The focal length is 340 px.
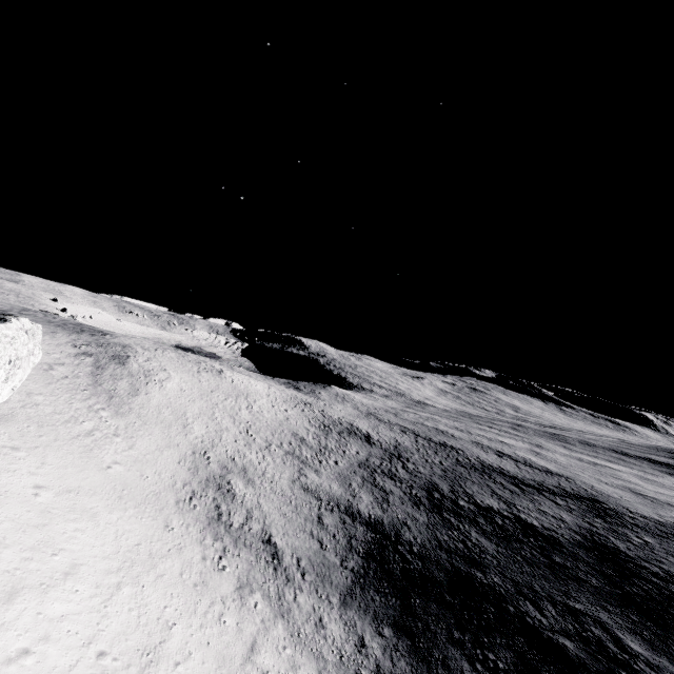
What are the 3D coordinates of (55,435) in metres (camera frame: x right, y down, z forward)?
(-27.48, 9.61, 32.88)

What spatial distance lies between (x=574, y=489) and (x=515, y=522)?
90.2ft

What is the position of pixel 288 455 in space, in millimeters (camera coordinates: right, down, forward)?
(-7883, 19072, 54250)

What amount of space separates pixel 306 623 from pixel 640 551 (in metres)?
46.8

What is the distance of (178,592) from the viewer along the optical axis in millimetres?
25047

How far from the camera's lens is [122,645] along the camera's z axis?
18.5 m

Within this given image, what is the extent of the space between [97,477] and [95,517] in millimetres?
5604

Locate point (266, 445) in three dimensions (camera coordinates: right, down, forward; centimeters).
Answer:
(-1130, 1759, 5438)

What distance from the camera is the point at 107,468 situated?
33531 mm

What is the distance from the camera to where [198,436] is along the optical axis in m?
47.7

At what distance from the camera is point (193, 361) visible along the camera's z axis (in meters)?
72.1

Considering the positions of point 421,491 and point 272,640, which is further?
point 421,491

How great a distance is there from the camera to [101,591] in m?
21.1

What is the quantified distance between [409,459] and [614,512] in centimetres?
3490

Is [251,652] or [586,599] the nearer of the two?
[251,652]

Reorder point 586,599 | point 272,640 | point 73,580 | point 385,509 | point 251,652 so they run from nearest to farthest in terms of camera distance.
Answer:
point 73,580, point 251,652, point 272,640, point 586,599, point 385,509

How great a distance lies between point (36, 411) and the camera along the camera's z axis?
3428 cm

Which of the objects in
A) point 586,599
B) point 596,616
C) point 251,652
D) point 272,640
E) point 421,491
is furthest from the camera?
point 421,491

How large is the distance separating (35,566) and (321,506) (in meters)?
30.6

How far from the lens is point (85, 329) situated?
6688 cm

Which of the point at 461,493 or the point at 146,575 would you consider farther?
the point at 461,493

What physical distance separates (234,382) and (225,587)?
46896 mm

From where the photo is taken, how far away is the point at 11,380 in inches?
1281
